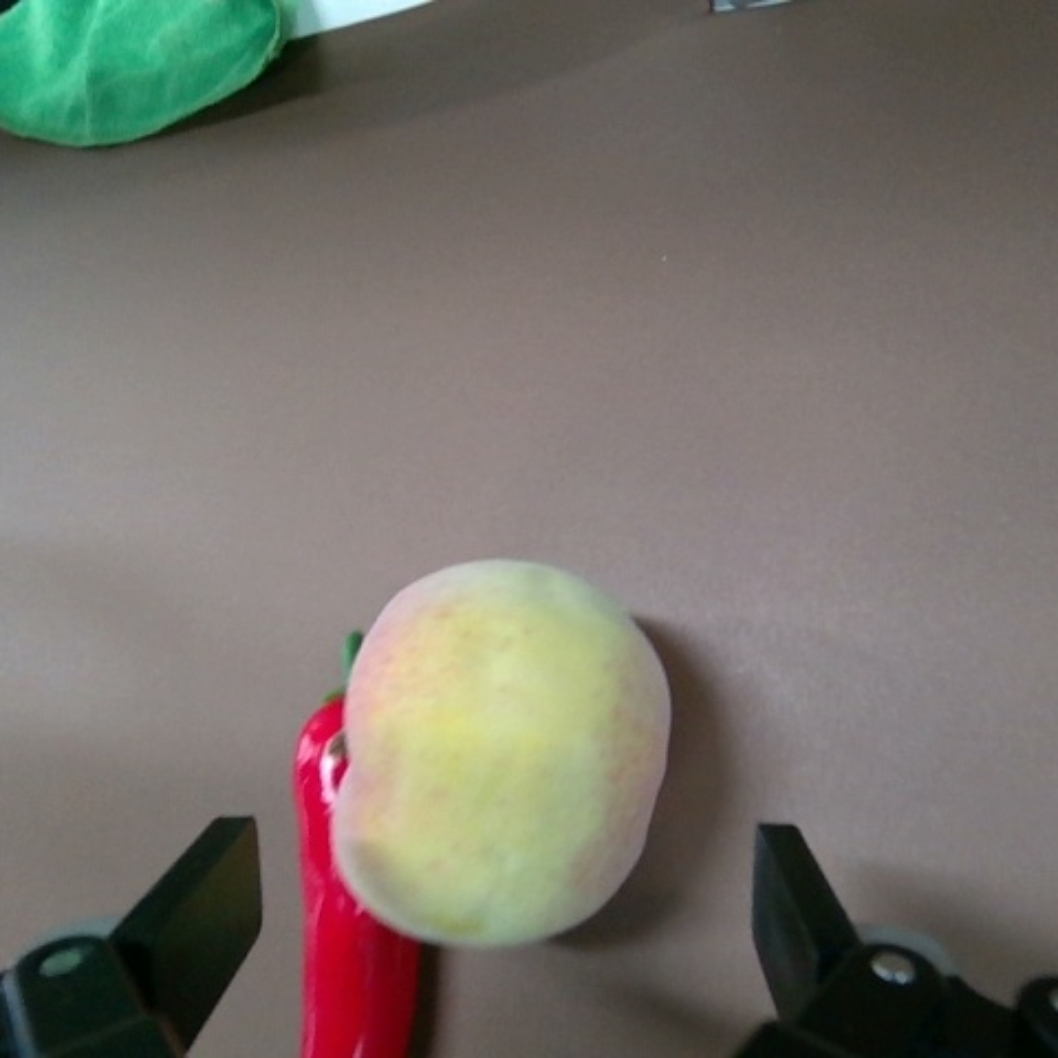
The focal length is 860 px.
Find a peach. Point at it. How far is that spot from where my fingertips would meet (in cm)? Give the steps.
Where the fingertips would meet: at (513, 842), depth ≈ 16.4 cm
Peach: at (508, 710), depth ≈ 15.6 cm
Ahead = object depth - fingertip depth = 15.6 - 16.4 = -0.8 cm
Right of the fingertips ≈ -0.1 cm
Down from the fingertips ≈ -2.7 cm
Distance = √(ahead² + right² + down²) = √((-0.8)² + (-0.1)² + (-2.7)²) = 2.8 cm
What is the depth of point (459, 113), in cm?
30.9
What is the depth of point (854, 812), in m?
0.20
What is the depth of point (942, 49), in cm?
23.9
